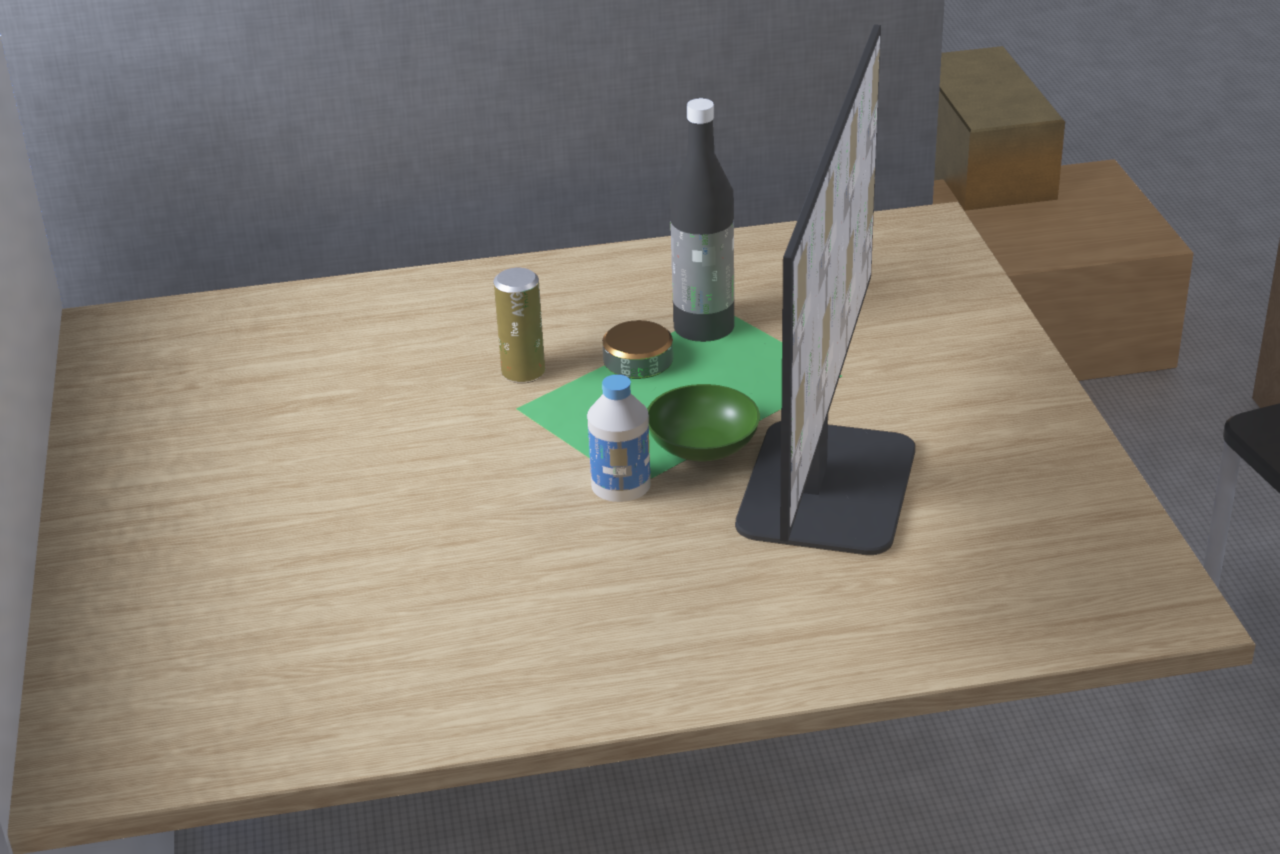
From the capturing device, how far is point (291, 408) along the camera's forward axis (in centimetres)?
235.6

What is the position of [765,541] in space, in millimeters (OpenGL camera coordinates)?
(133, -122, -2114)

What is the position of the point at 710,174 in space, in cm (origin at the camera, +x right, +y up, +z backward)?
(8.3, 29.6, -233.4)

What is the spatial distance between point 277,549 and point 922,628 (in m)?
0.689

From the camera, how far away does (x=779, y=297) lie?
252.8cm

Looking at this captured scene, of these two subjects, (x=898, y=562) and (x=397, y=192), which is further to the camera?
(x=397, y=192)

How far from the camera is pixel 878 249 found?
8.596 feet

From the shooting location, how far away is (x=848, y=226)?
2075 mm

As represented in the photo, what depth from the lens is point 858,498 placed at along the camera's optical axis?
2159mm

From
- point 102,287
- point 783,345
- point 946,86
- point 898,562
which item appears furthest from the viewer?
point 946,86

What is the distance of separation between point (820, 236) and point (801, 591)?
0.384m

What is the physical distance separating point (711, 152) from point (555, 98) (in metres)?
0.415

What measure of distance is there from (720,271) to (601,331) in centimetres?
17.8

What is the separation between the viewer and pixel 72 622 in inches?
80.51

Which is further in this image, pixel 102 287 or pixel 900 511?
pixel 102 287

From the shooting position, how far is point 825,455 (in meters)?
2.187

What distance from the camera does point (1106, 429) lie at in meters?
2.267
